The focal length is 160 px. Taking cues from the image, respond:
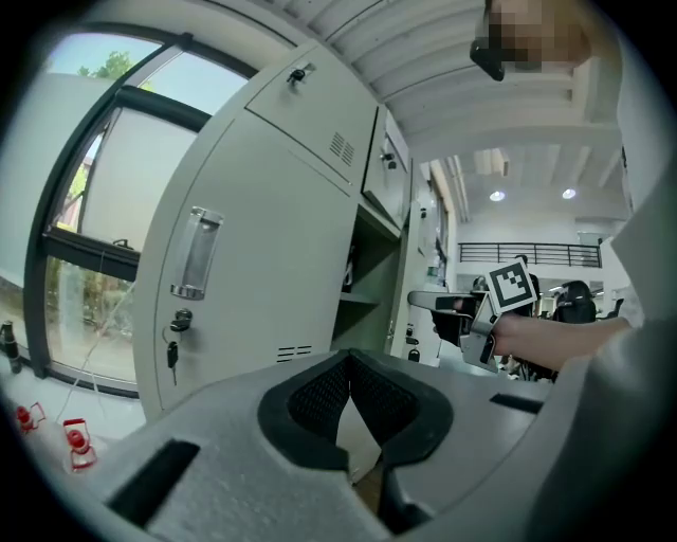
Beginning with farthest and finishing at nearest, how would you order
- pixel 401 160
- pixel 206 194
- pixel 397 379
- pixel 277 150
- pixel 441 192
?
pixel 441 192, pixel 401 160, pixel 277 150, pixel 206 194, pixel 397 379

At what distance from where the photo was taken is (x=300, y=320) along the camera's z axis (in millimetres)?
264

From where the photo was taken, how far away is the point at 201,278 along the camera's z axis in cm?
15.7

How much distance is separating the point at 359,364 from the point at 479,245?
6.47 metres

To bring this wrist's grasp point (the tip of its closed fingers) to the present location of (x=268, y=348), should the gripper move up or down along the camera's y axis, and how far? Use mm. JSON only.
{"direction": "down", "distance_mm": 68}

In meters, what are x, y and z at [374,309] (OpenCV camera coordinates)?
(0.119, 0.140, 0.562)

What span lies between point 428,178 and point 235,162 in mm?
3059

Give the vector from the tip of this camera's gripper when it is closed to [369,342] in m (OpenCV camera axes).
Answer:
(0.093, 0.206, 0.438)

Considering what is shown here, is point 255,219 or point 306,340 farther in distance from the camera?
point 306,340

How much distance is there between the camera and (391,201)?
44.7cm

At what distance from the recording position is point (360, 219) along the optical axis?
0.43 meters

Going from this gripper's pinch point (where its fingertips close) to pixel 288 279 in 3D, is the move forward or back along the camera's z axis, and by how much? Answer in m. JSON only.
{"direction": "forward", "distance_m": 0.134}

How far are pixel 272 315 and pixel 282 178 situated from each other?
216 mm

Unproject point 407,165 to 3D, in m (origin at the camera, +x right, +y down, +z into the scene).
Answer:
(0.275, -0.441, 0.571)

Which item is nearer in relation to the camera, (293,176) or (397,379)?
(397,379)

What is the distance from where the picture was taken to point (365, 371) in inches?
3.30

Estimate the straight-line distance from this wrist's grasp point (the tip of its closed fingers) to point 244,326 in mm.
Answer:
170

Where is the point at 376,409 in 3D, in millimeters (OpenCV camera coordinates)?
(19, 76, 71)

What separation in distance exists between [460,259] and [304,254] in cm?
620.2

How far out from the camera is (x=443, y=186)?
3.92m

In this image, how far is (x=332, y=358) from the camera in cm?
9.4

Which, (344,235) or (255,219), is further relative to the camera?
(344,235)

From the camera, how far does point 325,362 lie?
0.288ft

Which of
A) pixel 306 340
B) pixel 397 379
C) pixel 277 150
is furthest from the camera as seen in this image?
pixel 306 340

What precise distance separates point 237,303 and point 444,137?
78.64 inches

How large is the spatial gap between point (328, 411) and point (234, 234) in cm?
21.4

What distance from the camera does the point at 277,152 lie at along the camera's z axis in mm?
211
